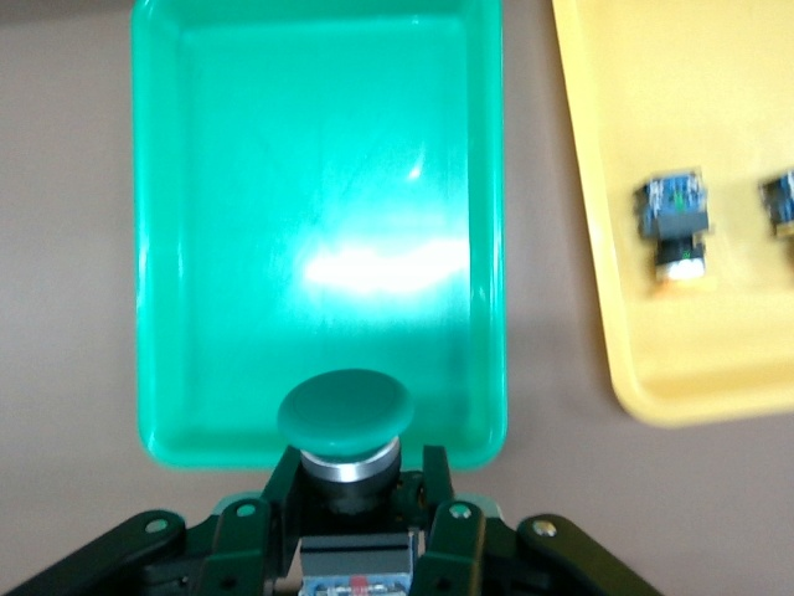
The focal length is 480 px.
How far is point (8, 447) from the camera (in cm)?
35.7
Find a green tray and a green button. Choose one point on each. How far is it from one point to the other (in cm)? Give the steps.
Green tray: pixel (318, 137), depth ≈ 34.6 cm
Green button: pixel (340, 412), depth ≈ 13.3 cm
Offset across the image ≈ 15.5 cm
Depth offset = 34.6 − 13.3 = 21.3 cm
Total distance = √(offset across the image² + depth offset²) = √(15.5² + 21.3²) = 26.3 cm
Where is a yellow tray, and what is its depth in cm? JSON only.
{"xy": [682, 86], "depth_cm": 33.4}
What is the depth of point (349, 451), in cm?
12.2
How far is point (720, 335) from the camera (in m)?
0.336
